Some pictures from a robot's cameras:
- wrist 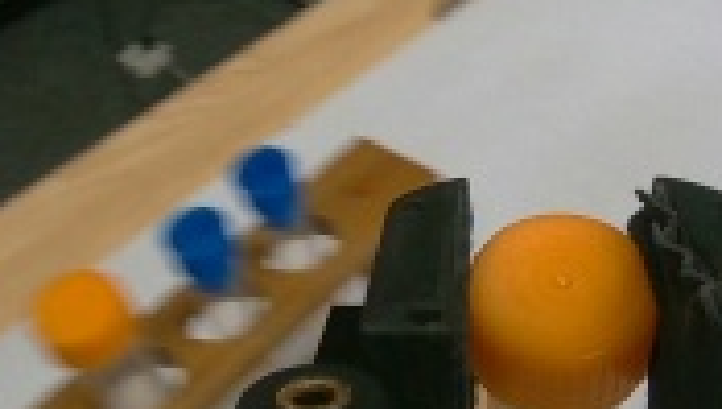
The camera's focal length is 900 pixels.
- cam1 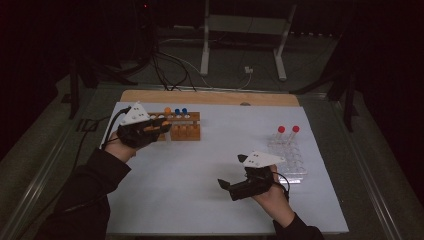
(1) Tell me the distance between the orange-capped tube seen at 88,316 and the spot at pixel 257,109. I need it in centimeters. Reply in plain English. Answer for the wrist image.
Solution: The 3D distance between the orange-capped tube seen at 88,316 and the spot at pixel 257,109 comes to 30.0 centimetres.
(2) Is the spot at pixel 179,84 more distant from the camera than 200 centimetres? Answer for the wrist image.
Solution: no
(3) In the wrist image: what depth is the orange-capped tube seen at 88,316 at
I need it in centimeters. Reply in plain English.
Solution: The depth of the orange-capped tube seen at 88,316 is 20.2 centimetres.
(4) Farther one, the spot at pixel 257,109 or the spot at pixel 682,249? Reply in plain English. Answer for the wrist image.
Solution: Of the spot at pixel 257,109 and the spot at pixel 682,249, the one with the larger depth is the spot at pixel 257,109.
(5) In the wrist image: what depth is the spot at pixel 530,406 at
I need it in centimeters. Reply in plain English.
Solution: The distance from the camera to the spot at pixel 530,406 comes out to 8.7 centimetres.
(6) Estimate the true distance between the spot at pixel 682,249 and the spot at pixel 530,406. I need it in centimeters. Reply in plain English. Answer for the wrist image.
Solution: A string stretched from the spot at pixel 682,249 to the spot at pixel 530,406 would measure 2.1 centimetres.
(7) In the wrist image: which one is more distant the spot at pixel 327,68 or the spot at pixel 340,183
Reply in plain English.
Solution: For the spot at pixel 327,68 versus the spot at pixel 340,183, the deeper object is the spot at pixel 327,68.
